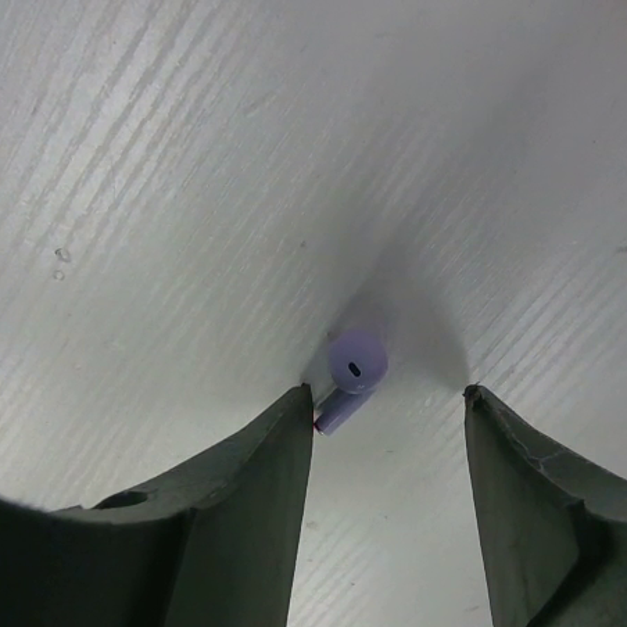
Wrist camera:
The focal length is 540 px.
<question>What's the camera's distance to the lilac earbud seen at (x=357, y=354) in mm? No need to be exact. Don't use digits.</question>
<answer>One hundred forty-five millimetres</answer>
<question>The gripper needs to line up with the lilac earbud seen at (x=357, y=354); what side-to-side move does that take in mm? No need to be exact. Don't use digits.</question>
<answer>Left by eight millimetres</answer>
